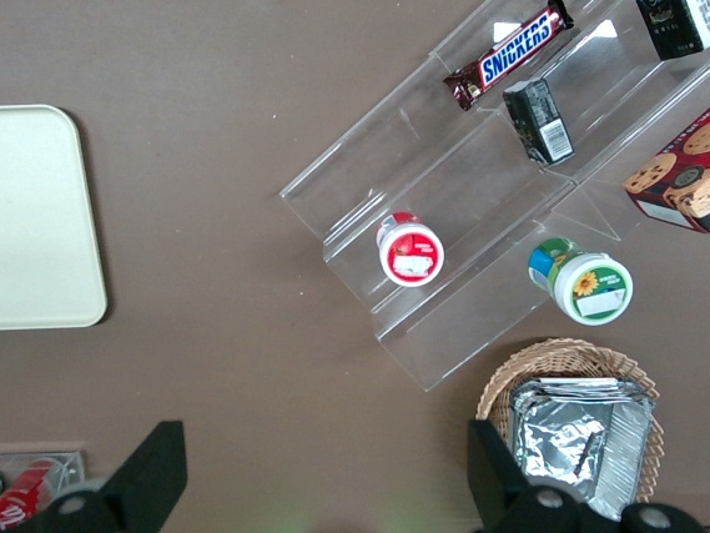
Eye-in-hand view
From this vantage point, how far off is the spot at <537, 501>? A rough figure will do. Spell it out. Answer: Ninety-nine millimetres.
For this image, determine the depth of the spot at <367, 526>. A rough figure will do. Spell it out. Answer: Six hundred ninety millimetres.
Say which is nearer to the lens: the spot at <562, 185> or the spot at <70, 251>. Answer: The spot at <562, 185>.
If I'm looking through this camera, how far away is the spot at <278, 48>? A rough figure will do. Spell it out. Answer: Five hundred twelve millimetres.
